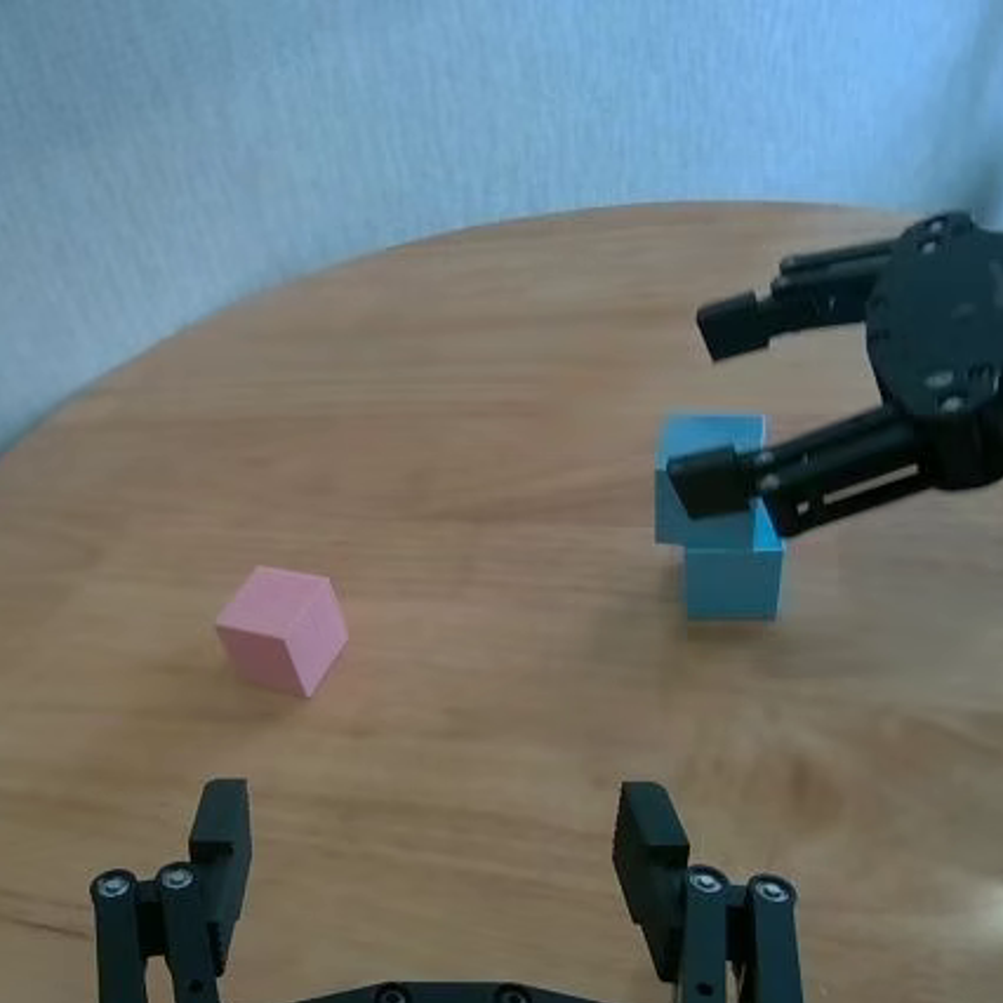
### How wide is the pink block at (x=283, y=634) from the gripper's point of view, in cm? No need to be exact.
About 4 cm.

